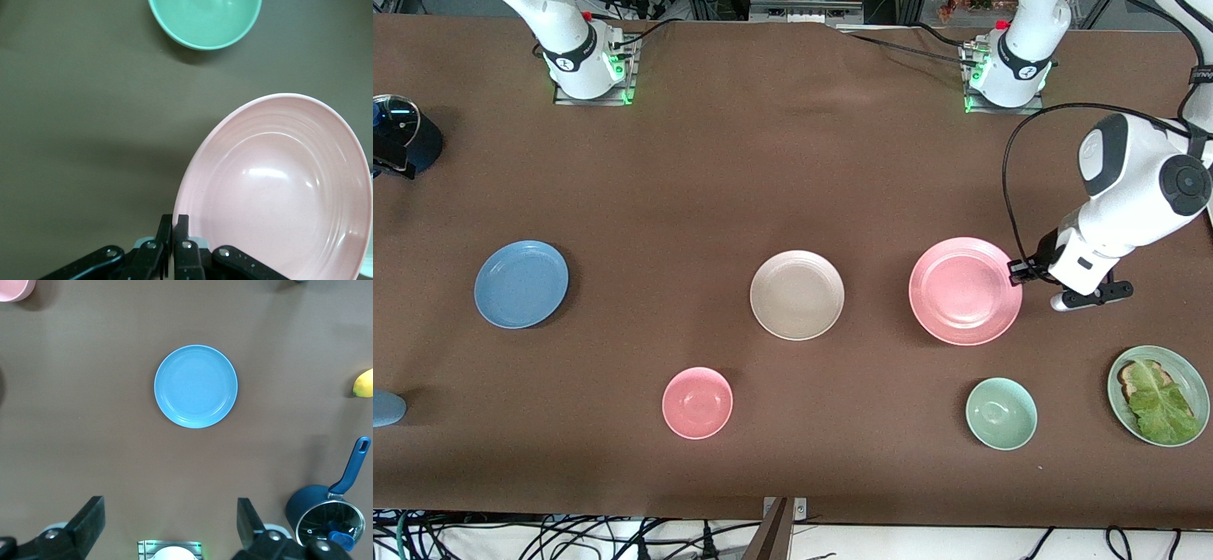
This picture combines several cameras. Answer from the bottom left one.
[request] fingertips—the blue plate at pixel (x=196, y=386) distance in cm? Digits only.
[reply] 41.7
